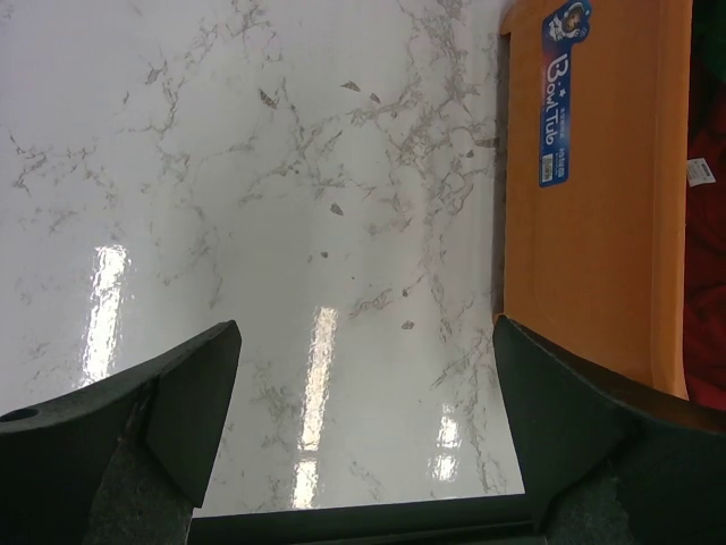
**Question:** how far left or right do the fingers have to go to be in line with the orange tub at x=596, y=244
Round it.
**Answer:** 14 cm to the right

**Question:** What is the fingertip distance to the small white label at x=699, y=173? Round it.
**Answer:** 37 cm

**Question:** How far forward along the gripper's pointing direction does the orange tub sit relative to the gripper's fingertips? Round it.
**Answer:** 10 cm

